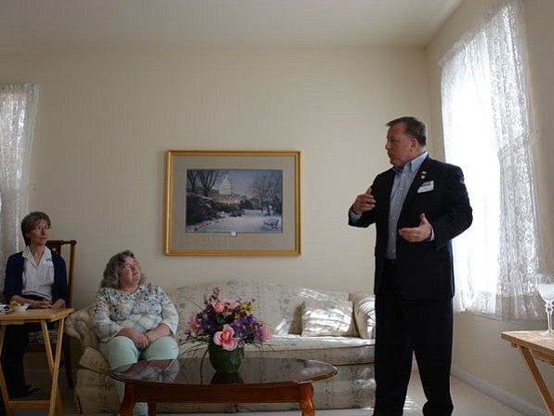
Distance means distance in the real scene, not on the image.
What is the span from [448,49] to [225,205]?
2.24 metres

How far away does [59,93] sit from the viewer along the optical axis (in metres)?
4.71

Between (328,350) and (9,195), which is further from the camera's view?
(9,195)

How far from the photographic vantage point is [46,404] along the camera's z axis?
309 centimetres

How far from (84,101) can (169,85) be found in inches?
30.4

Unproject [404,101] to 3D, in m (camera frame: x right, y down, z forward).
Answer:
(1.15, -0.95, 4.80)

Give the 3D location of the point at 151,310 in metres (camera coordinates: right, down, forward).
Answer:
(-0.81, 0.66, 3.42)

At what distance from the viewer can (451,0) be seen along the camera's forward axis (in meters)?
4.02

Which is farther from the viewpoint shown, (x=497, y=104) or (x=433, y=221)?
(x=497, y=104)

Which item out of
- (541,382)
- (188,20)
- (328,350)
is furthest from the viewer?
(188,20)

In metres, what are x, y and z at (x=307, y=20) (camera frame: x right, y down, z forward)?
(0.24, -1.50, 4.28)

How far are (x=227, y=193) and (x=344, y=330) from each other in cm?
155

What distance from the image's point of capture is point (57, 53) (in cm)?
476

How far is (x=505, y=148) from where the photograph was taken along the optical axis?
323 cm

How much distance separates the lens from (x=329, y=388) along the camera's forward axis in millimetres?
3404

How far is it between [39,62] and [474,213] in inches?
153

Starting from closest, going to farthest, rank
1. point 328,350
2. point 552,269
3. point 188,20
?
point 552,269, point 328,350, point 188,20

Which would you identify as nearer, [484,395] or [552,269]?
[552,269]

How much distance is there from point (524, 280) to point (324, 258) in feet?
6.09

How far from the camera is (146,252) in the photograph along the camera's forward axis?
180 inches

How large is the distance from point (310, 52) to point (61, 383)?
352 centimetres

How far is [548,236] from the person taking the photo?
292 centimetres

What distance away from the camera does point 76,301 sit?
4496 mm
